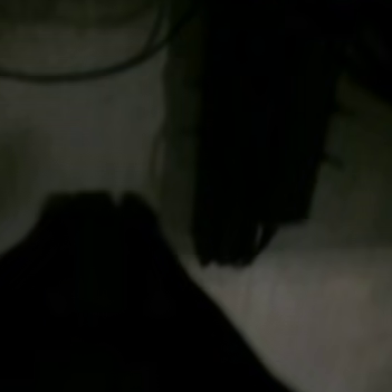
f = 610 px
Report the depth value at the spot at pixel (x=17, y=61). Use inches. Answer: 25.8 in
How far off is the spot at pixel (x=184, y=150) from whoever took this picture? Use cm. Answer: 72.7 cm
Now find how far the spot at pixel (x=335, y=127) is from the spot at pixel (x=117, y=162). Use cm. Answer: 25.7 cm
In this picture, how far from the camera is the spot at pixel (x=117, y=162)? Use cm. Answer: 72.6 cm
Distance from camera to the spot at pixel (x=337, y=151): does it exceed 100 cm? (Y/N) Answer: N
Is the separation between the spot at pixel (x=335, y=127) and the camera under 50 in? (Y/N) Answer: Y
